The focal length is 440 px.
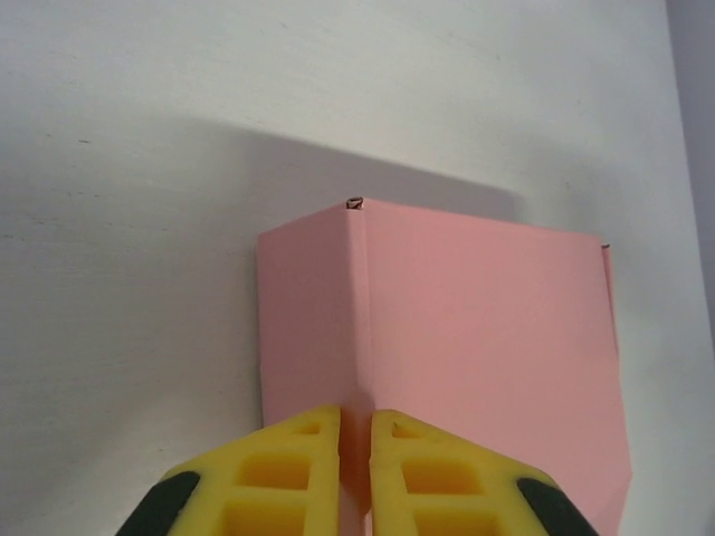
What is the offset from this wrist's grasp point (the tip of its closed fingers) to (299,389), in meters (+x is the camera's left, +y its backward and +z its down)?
(0.015, -0.012, -0.006)

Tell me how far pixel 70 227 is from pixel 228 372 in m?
0.050

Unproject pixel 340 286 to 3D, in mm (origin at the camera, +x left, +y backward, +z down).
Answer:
(3, -96, 4)

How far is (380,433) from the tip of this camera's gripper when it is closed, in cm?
1.7

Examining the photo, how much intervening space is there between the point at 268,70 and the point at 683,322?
19.03 inches

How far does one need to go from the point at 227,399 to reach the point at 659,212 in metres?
0.460

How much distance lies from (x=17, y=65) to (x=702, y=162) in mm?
700

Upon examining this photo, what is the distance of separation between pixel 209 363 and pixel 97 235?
0.040 meters

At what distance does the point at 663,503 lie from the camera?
33.7 centimetres

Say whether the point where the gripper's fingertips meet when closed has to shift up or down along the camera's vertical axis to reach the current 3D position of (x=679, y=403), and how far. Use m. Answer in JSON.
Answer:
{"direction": "down", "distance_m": 0.091}

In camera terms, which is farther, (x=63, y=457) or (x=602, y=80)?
(x=602, y=80)

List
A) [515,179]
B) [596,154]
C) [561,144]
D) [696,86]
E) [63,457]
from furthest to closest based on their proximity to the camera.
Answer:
[696,86], [596,154], [561,144], [515,179], [63,457]

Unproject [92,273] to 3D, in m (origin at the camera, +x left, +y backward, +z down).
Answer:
(0.058, -0.096, 0.001)

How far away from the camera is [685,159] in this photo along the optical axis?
1.731ft

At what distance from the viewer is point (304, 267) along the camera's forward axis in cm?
10.5

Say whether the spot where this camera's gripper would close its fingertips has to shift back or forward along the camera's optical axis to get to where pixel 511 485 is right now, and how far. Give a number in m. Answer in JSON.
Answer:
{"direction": "back", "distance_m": 0.033}

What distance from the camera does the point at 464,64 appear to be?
0.688ft

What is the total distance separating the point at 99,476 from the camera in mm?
93

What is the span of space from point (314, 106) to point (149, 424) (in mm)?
105

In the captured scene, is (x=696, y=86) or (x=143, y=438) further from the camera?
(x=696, y=86)

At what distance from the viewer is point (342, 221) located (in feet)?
0.315

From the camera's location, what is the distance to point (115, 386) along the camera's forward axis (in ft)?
0.318

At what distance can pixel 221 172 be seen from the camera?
11.9cm

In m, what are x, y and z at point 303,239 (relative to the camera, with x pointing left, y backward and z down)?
(0.012, -0.106, -0.007)

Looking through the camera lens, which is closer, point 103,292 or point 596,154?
point 103,292

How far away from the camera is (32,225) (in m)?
0.090

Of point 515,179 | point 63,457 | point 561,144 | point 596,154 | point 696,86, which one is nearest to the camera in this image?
point 63,457
